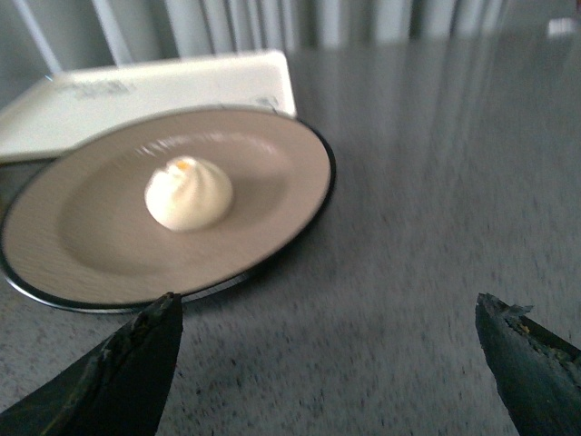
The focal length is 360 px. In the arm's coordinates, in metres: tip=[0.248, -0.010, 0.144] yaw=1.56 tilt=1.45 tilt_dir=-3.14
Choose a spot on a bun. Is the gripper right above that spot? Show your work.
Bun: at (189, 193)
Spot straight below the gripper: below the picture
Gap right in the picture: about -0.077 m
Gap up in the picture: about 0.130 m
Picture right, in the arm's axes = (cos(yaw), sin(yaw)) = (cos(1.56), sin(1.56)) = (0.011, 1.000)
Picture up, in the arm's axes = (-sin(yaw), cos(yaw)) = (-1.000, 0.011)
Move = gap right * picture right + gap up * picture up = -0.077 * (0.011, 1.000) + 0.130 * (-1.000, 0.011) = (-0.131, -0.076) m
New position = tip + move = (0.248, -0.010) + (-0.131, -0.076) = (0.117, -0.086) m
Length of the move = sqrt((-0.131)^2 + (-0.076)^2) = 0.151 m
Lined up (within 0.02 m)? 0.151 >= 0.02, so no
